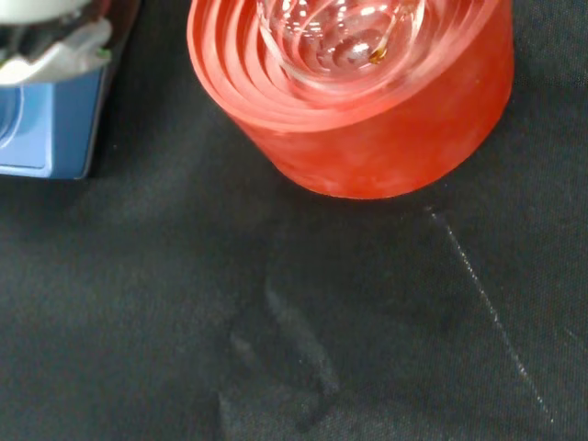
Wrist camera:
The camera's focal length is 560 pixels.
<question>Checking: how far is the spot at pixel column 56, row 348 from the stand at column 368, row 118 (mm)?</question>
<answer>145</answer>
<question>Checking: how far is the spot at pixel column 491, row 421 from the spot at pixel column 104, row 281 (mm)?</question>
<answer>141</answer>
<question>Checking: how far is the spot at pixel column 280, row 297 from the spot at pixel column 564, row 271 (mm)?</question>
<answer>84</answer>
<question>Checking: how far is the spot at pixel column 278, row 273 from the spot at pixel column 493, row 175 (mm)?</question>
<answer>74</answer>
<question>Is distance camera to the spot at pixel column 56, row 348 smaller than 83mm?</question>
<answer>no</answer>
<question>Find the depth of the stand at column 368, row 118. [mm]</question>
<answer>140</answer>
<question>How far is the spot at pixel column 491, row 421 from me, looking through this camera (mm)?</question>
<answer>148</answer>
<question>depth of the spot at pixel column 104, row 281
[mm]</question>
<answer>211</answer>
